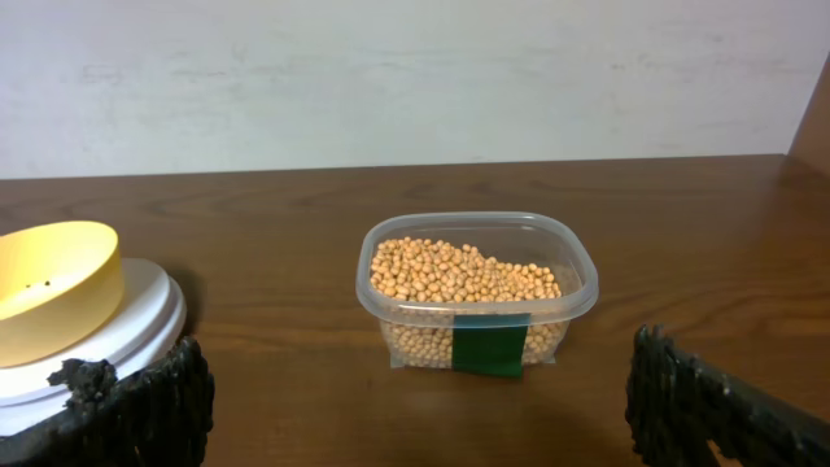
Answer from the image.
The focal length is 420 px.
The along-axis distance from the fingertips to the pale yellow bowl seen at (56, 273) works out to 20 centimeters.
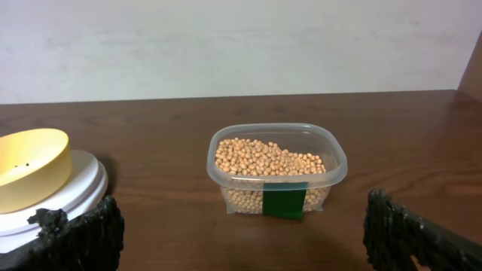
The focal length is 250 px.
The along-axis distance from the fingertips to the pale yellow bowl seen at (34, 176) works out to 14 centimeters.
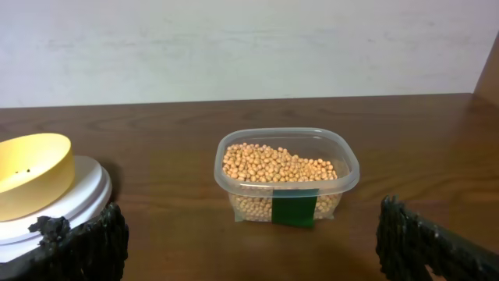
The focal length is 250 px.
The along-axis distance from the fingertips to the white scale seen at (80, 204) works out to 15 centimeters.
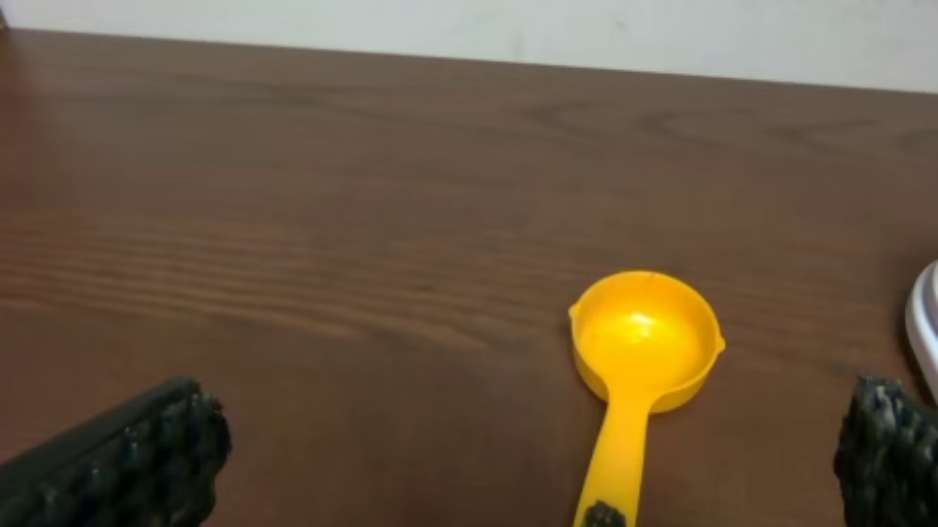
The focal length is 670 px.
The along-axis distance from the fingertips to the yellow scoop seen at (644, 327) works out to 18 centimeters.
